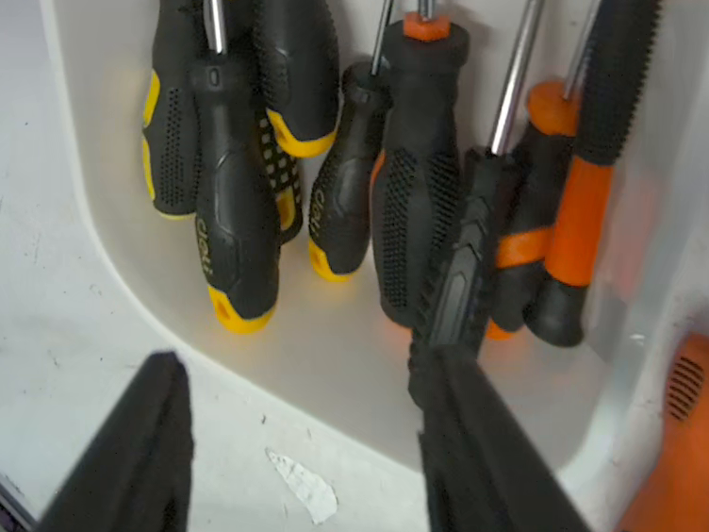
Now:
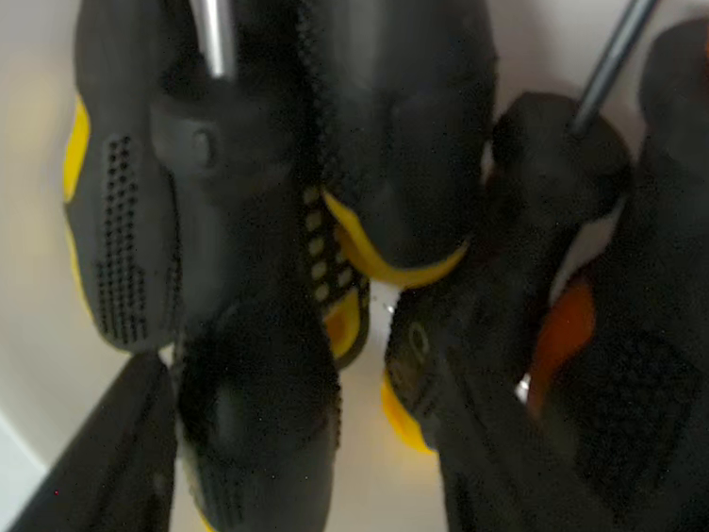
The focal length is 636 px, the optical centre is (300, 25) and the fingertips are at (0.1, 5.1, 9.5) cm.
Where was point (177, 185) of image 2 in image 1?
[201, 102]
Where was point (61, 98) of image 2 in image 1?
[144, 75]
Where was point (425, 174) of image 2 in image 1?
[307, 91]
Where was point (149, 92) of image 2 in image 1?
[188, 63]
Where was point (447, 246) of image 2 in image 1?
[323, 129]
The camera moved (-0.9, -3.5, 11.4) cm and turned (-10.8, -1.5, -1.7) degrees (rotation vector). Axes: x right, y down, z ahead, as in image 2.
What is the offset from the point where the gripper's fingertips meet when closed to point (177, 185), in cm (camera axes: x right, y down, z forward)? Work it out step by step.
Same point in image 1: (201, 102)
Lens distortion: small
Without the rotation = (201, 102) rotated by (10.8, 1.5, 1.7) degrees = (218, -21)
Shift in y = -21 − 185 = -206 px
Pixels from centre = -21 − 25 = -46 px
Depth = (focal length × move down − pixels from centre × move ahead) / shift = (636 × (-3.5) − (-46) × 11.4) / (-206) = (-2226 − (-524.4)) / (-206) = -1701.6 / (-206) = 8.3 cm
Right of the camera ≈ -1.6 cm
Down from the camera ≈ 1.9 cm
Offset = (right, down, depth) − fingertips = (-1.6, 1.9, 8.3) − (0.1, 5.1, 9.5) = (-1.7, -3.2, -1.2) cm
Is that point where the fingertips would close? no
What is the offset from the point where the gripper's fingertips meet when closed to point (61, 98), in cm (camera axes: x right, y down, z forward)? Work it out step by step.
Same point in image 1: (144, 75)
Lens distortion: small
Without the rotation = (144, 75) rotated by (10.8, 1.5, 1.7) degrees = (161, -50)
Shift in y = -50 − 98 = -148 px
Pixels from centre = -50 − 25 = -75 px
Depth = (focal length × move down − pixels from centre × move ahead) / shift = (636 × (-3.5) − (-75) × 11.4) / (-148) = (-2226 − (-855)) / (-148) = -1371 / (-148) = 9.3 cm
Right of the camera = (x − centre x) × depth / focal length = (61 − 300) × 9.3 / 636 = -3.5 cm
Down from the camera = (y − centre y) × depth / focal length = (98 − 25) × 9.3 / 636 = 1.1 cm
Offset = (right, down, depth) − fingertips = (-3.5, 1.1, 9.3) − (0.1, 5.1, 9.5) = (-3.6, -4.0, -0.2) cm
Is that point where the fingertips would close? no
